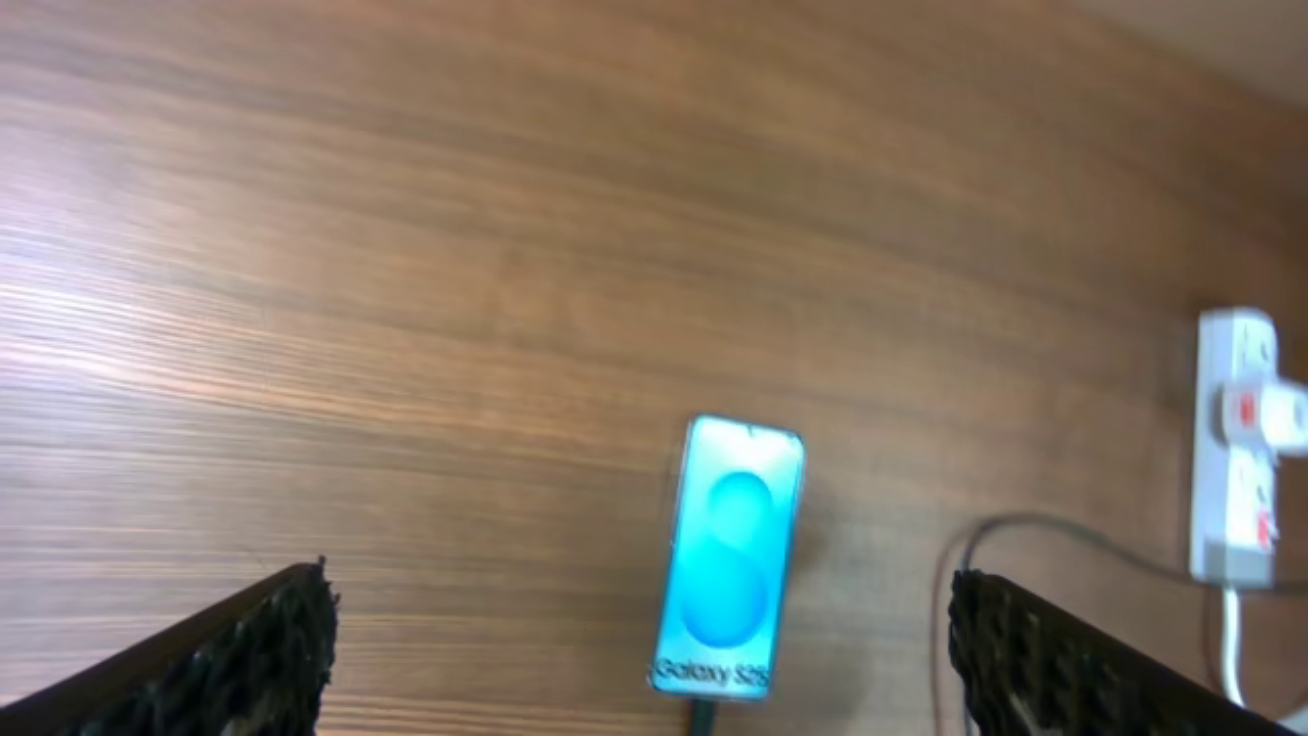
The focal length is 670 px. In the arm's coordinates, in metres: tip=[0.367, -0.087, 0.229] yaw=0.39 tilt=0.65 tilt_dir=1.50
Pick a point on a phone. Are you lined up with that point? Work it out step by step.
Phone: pixel (742, 461)
Spot straight below the gripper: (493, 492)
Gap right in the image ~ 0.133 m
Gap up in the image ~ 0.016 m
Image right, in the arm's axes = (cos(yaw), sin(yaw)) = (cos(0.39), sin(0.39)) = (0.925, 0.380)
Image up, in the arm's axes = (-sin(yaw), cos(yaw)) = (-0.380, 0.925)
Move = gap right * image right + gap up * image up = 0.133 * (0.925, 0.380) + 0.016 * (-0.380, 0.925) = (0.117, 0.065) m
Goal = tip + move = (0.367, -0.087) + (0.117, 0.065) = (0.484, -0.022) m
Length of the move = sqrt(0.117**2 + 0.065**2) = 0.134 m
Lined up (within 0.02 m)? 0.134 >= 0.02, so no
